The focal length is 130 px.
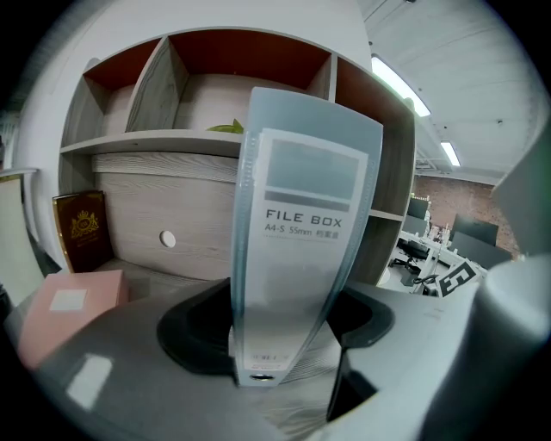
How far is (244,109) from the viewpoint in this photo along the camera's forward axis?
23.8cm

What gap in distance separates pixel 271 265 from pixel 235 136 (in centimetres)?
15.6

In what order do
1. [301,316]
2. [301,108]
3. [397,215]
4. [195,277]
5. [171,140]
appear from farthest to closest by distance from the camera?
[195,277]
[397,215]
[171,140]
[301,316]
[301,108]

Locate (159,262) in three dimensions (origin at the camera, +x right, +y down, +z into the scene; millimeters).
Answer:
(-340, 129, 289)

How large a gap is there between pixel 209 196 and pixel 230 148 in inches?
5.61

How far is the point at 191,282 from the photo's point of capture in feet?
1.002

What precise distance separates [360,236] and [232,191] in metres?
0.276

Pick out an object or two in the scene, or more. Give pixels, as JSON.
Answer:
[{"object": "dark red book", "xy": [82, 227]}]

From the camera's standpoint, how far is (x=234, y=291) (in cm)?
6.0

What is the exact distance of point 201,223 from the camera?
11.35 inches

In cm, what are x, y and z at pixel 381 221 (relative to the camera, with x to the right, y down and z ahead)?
(28.5, 1.0, 29.8)

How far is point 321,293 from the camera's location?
6.2cm

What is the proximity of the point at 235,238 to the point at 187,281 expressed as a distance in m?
0.386

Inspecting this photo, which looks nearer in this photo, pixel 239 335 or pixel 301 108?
pixel 301 108

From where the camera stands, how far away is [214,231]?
11.80 inches

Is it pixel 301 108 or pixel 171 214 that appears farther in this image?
pixel 171 214

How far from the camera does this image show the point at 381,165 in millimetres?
301

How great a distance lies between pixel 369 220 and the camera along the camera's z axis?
33.9 cm
